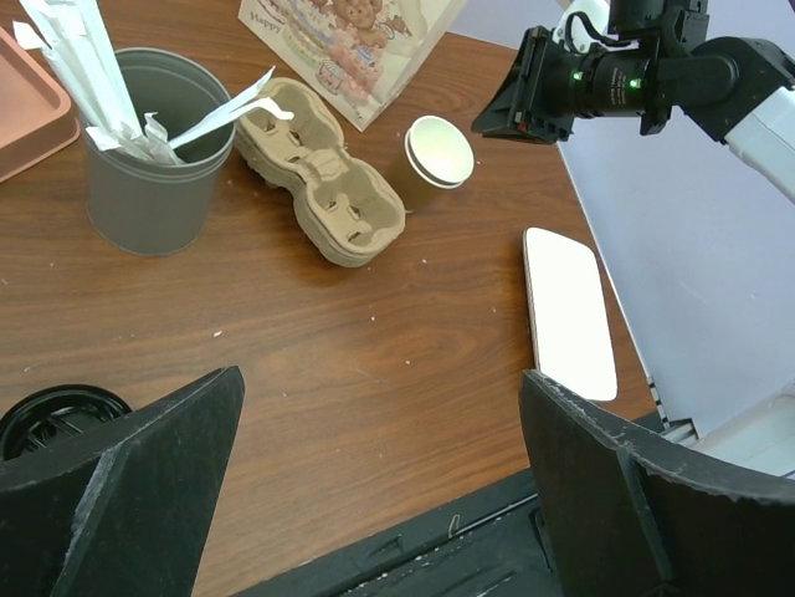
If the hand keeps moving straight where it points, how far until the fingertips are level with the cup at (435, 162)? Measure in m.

0.406

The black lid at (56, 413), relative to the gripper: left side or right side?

left

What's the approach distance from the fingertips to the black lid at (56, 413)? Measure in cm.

10.2

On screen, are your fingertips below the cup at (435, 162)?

yes

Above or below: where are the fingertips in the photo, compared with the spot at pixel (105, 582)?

above

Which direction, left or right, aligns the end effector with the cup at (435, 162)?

right

